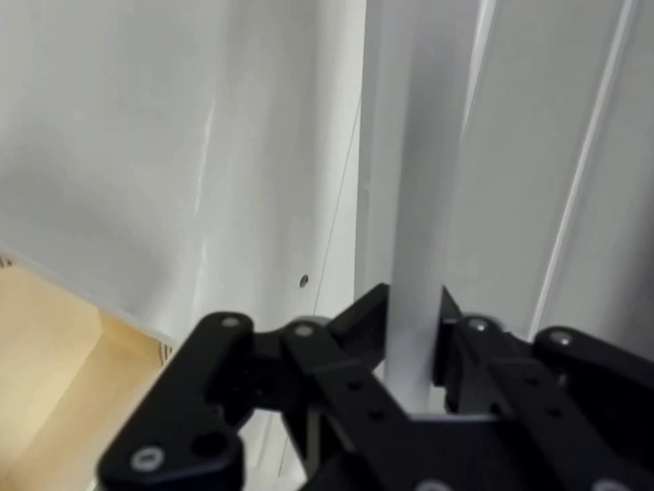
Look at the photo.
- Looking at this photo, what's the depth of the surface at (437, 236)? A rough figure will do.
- I'd say 130 mm.
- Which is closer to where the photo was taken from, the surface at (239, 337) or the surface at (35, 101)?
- The surface at (239, 337) is nearer.
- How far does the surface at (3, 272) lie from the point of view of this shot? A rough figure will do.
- 256 mm.
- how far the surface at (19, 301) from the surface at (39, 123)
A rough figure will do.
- About 97 mm apart.
